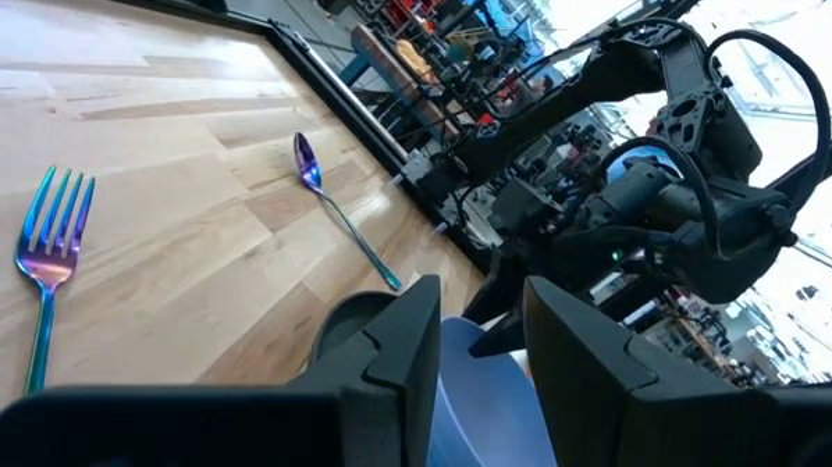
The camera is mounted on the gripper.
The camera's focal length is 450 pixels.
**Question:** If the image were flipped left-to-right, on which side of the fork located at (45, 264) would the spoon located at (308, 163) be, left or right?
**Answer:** left

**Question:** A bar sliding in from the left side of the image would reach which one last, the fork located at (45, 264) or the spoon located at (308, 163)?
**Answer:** the spoon

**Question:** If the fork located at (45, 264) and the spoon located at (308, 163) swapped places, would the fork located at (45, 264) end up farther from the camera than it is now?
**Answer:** yes

